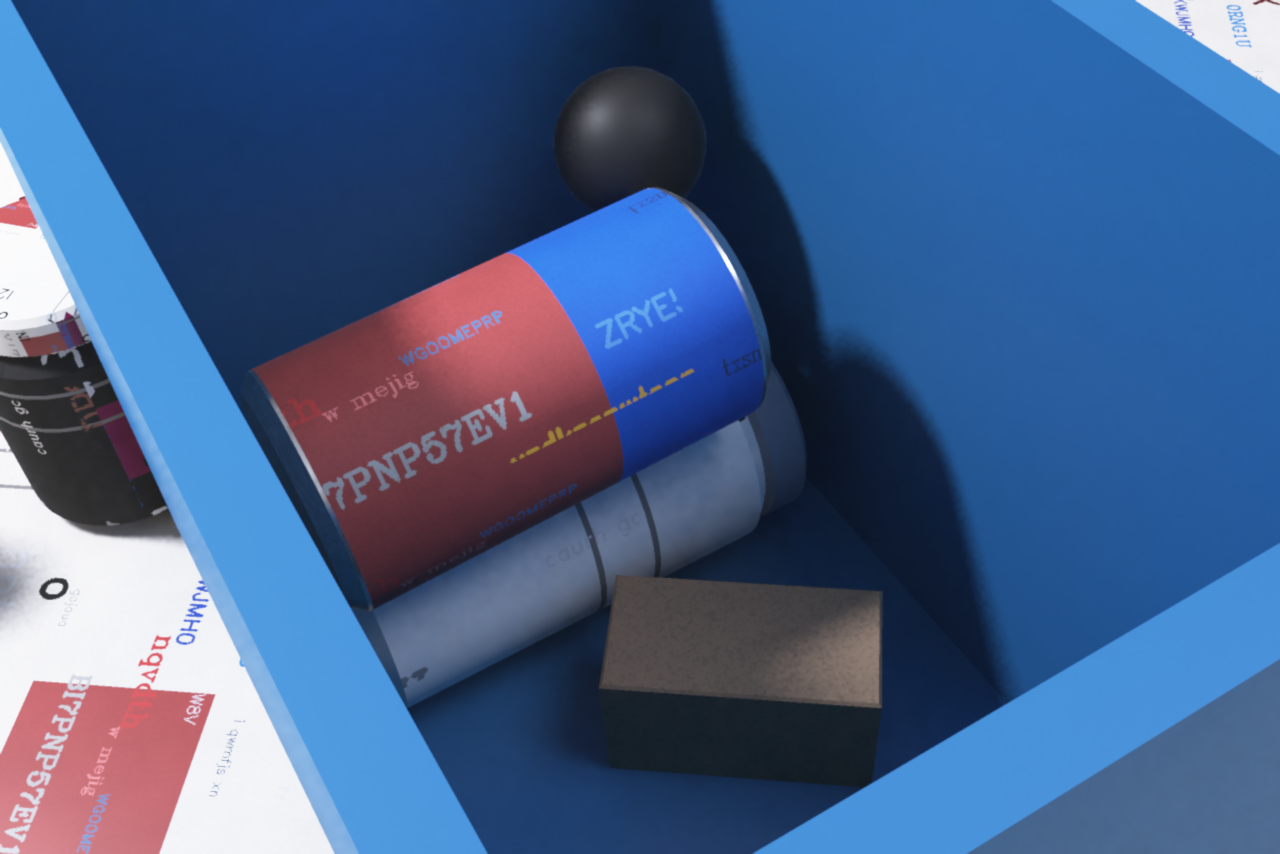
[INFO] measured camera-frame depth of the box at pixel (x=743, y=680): 15.4 inches.
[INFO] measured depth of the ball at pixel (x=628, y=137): 15.6 inches.
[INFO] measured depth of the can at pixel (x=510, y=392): 13.8 inches.
